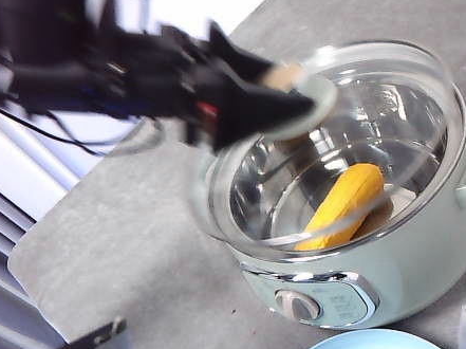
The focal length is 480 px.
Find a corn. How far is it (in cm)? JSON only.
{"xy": [359, 183], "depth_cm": 44.3}
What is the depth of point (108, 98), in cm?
32.0
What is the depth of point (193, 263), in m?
0.606
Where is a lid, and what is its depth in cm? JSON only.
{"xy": [394, 120], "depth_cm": 47.9}
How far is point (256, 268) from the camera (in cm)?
39.9
